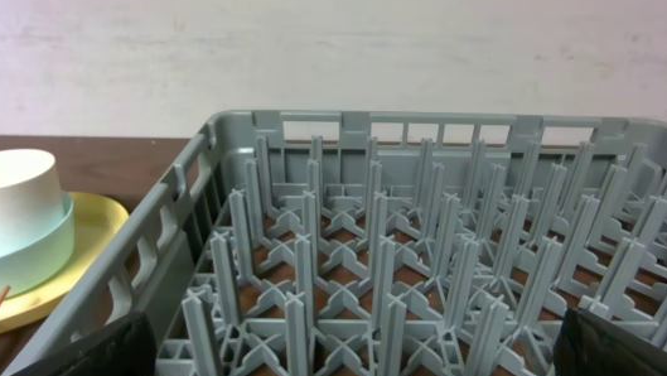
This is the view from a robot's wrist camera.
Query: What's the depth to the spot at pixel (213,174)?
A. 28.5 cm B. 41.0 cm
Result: B
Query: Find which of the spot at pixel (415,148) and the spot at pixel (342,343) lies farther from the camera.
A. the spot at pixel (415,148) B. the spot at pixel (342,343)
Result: A
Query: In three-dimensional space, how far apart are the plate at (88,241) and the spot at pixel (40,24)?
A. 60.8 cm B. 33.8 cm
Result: B
